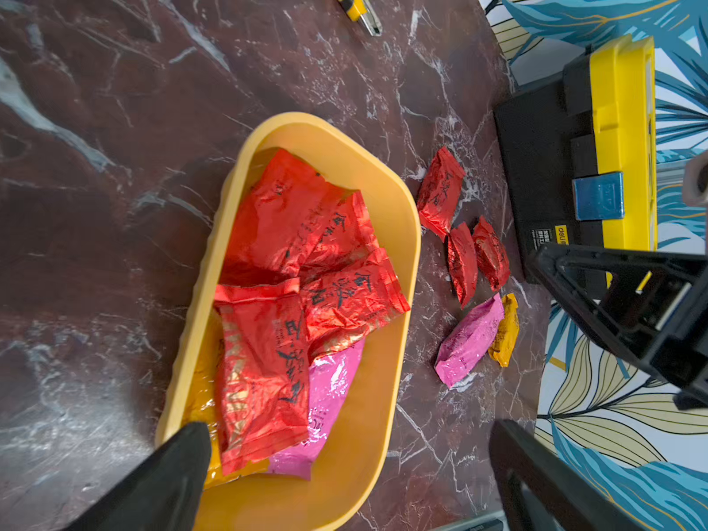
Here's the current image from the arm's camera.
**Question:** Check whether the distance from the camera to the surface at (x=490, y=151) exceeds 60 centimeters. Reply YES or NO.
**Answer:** NO.

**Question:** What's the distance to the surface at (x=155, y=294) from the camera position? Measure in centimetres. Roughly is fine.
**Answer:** Somewhere near 19 centimeters.

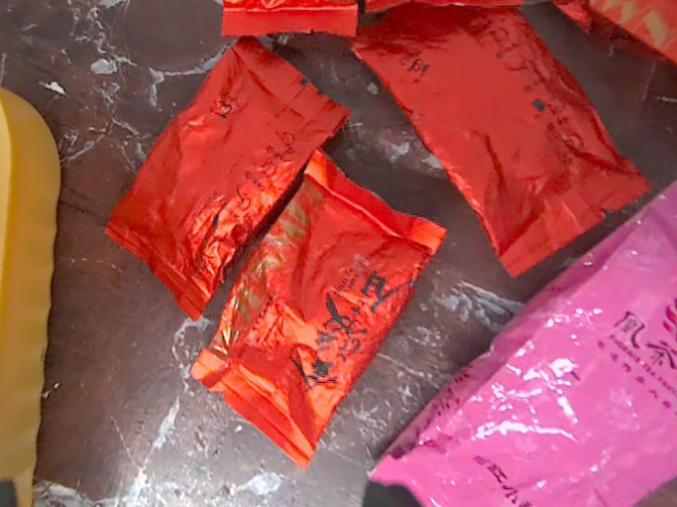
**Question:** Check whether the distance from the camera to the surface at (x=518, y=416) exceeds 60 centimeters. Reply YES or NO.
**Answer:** NO.

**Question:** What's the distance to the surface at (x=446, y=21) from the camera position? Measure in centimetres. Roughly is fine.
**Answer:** Somewhere near 27 centimeters.

